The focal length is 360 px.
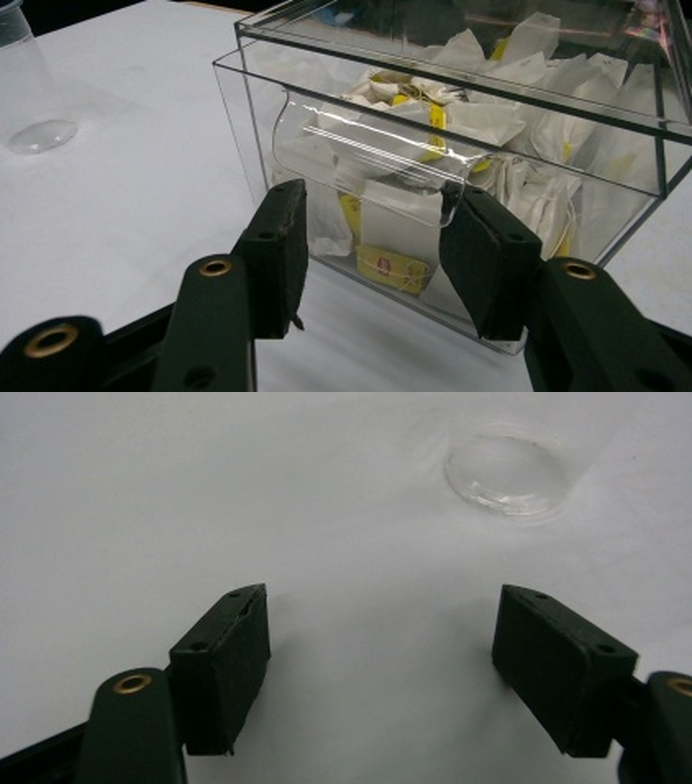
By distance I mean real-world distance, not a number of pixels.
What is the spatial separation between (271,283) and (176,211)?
17.7cm

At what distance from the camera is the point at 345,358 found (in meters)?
0.158

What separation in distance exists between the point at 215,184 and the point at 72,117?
167 millimetres

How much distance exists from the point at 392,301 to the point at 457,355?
0.037 metres

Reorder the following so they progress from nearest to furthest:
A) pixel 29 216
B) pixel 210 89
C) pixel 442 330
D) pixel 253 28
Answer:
pixel 253 28 → pixel 442 330 → pixel 29 216 → pixel 210 89

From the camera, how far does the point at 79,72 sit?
360mm

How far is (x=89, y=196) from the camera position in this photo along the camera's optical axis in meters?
0.232

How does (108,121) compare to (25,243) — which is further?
(108,121)

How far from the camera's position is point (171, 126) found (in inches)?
11.38

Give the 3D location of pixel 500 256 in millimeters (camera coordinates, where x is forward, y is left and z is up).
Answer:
(68, -30, -12)

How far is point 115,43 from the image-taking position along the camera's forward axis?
0.414m

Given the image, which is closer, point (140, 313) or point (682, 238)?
point (140, 313)

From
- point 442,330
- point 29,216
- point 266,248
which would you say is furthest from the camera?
point 29,216

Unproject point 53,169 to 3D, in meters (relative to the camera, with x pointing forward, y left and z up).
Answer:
(0.252, 0.209, 0.019)

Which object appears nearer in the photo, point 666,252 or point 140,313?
point 140,313

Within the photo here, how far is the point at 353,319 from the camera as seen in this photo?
0.561ft

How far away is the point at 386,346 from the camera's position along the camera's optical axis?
0.531 feet

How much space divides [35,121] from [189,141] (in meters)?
0.105

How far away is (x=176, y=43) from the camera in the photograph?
41.5 centimetres

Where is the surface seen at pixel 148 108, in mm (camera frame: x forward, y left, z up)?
(310, 173, 76)

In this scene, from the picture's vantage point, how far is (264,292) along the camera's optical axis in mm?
72

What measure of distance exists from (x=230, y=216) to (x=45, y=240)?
106mm

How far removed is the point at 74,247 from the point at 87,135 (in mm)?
122
